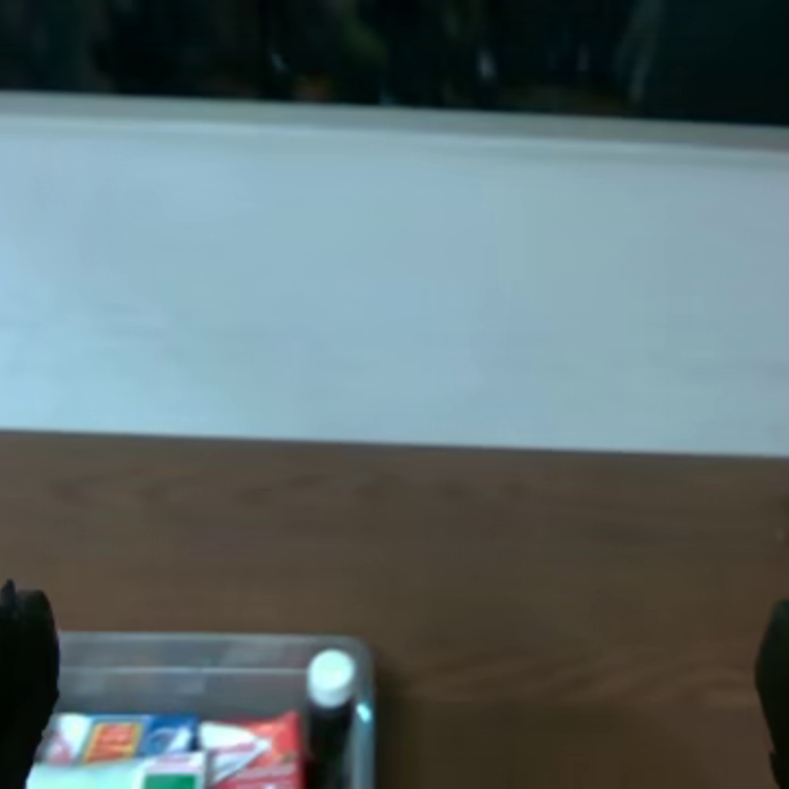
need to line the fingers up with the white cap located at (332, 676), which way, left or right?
left
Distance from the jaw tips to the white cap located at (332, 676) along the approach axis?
about 0.266 meters
